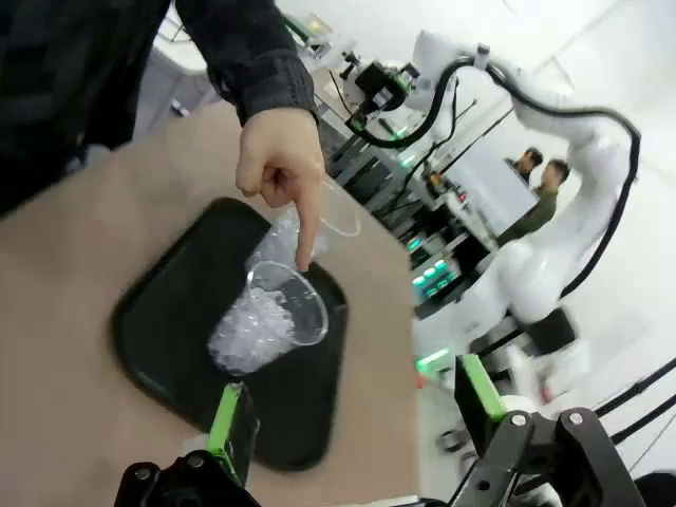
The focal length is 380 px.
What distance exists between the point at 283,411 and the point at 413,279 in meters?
2.490

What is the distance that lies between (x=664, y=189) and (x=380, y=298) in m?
3.336

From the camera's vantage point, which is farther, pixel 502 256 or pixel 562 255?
pixel 502 256

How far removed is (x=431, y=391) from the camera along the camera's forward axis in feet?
2.960

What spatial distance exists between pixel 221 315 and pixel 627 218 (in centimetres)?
357.4

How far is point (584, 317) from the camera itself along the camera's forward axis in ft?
8.645

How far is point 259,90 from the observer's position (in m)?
0.349

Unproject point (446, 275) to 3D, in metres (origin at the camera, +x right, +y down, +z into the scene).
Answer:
(0.807, 0.113, 2.814)

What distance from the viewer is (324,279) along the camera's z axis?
0.614 meters

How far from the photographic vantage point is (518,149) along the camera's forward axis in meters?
3.181

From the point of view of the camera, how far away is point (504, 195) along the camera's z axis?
89.62 inches

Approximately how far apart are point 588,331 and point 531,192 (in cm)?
128.4

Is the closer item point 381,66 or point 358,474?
point 358,474

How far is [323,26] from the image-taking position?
7.627 feet

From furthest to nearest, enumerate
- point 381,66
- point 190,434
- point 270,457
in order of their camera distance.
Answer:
point 381,66 → point 270,457 → point 190,434

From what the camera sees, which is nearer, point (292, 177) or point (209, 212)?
point (292, 177)

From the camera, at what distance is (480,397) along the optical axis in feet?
0.359

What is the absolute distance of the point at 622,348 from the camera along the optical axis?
2.166m

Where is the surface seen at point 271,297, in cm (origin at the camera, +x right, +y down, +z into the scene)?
(-6.9, 3.8, 38.6)

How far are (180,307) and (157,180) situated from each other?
7.90 inches

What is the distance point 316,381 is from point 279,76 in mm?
357

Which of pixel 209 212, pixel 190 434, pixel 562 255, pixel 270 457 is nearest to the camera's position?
pixel 190 434

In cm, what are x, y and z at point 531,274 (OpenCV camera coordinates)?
(39.9, 2.9, 72.6)
